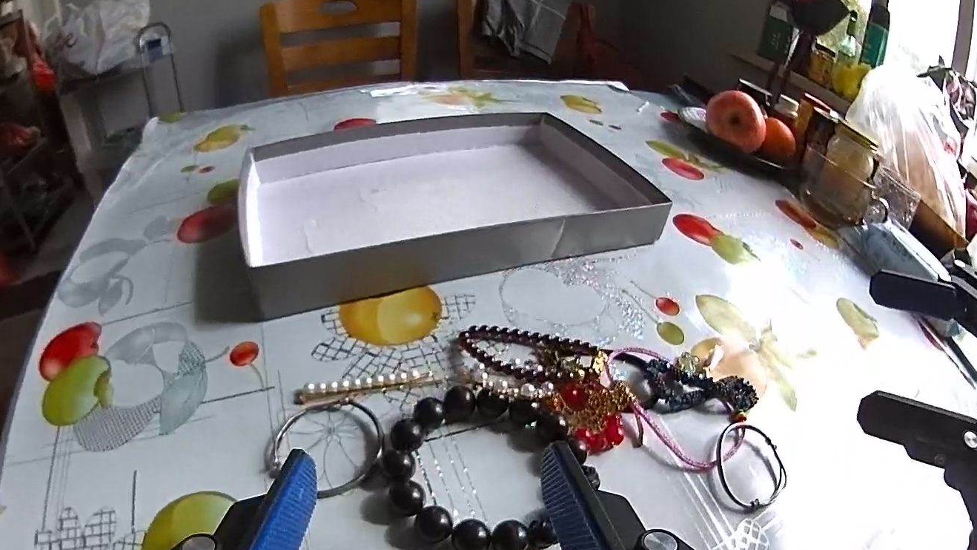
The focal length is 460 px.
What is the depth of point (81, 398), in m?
0.20
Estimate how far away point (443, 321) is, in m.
0.25
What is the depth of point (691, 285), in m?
0.28
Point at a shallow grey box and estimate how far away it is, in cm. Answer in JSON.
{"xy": [365, 211], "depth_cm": 33.0}
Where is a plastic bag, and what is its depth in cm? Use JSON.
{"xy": [93, 50], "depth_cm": 68.8}
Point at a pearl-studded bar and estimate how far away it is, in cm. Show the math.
Location: (402, 378)
Edge pixels: (295, 395), (437, 374)
Span in the image = sqrt((437 - 295)**2 + (395 - 374)**2) = 144 px
Actual span ~ 7.0 cm
Distance = focal length * actual span / span in the image = 460 * 7.0 / 144 = 22.4 cm
